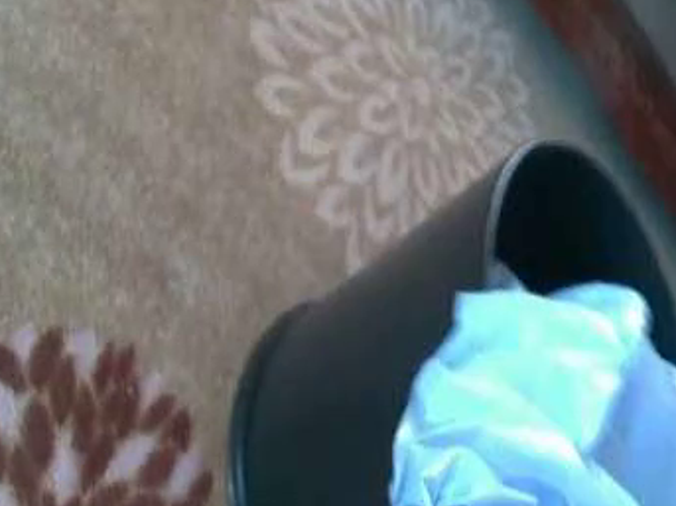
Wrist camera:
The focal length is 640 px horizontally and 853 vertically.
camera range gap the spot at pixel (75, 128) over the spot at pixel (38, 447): 7 centimeters
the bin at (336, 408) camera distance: 39 centimeters
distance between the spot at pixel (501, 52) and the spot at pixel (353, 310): 53 centimeters
